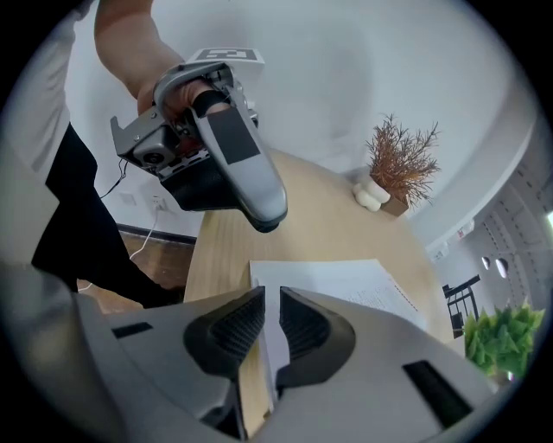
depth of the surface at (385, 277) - 19.3 centimeters.
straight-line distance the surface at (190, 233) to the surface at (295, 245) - 70.7 centimeters.
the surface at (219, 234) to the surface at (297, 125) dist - 39.1 centimeters.
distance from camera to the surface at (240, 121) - 7.8 centimeters.
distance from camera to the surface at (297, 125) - 34.0 centimeters.
